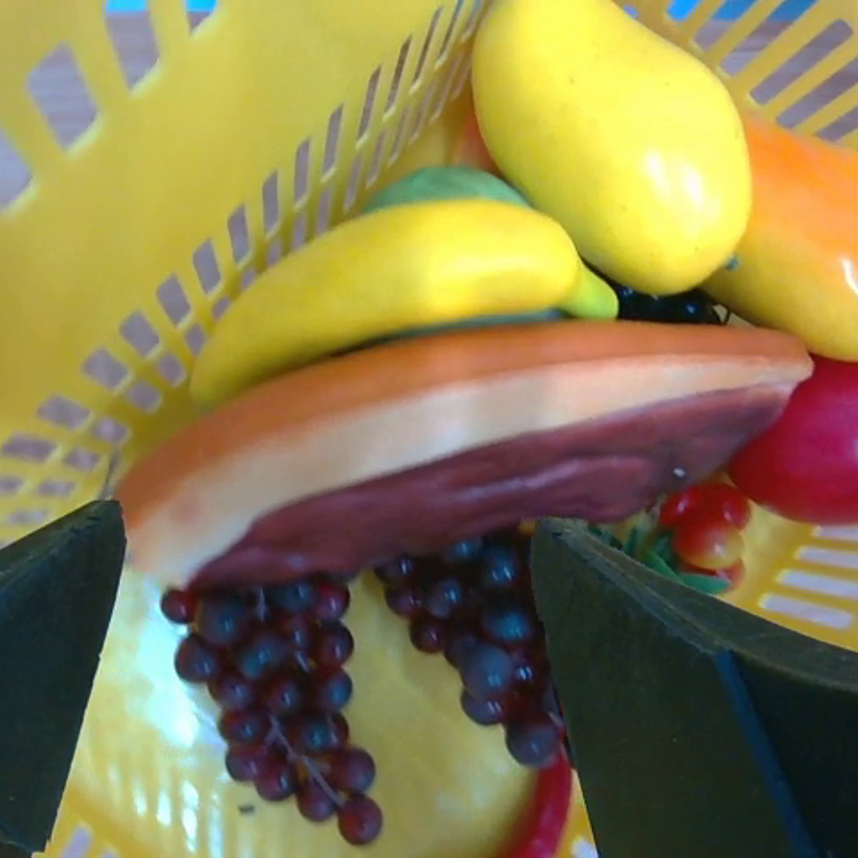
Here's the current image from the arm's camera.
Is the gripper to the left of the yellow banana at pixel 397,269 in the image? yep
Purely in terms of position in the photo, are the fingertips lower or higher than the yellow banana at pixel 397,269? lower
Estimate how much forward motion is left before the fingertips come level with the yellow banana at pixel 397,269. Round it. 9 cm
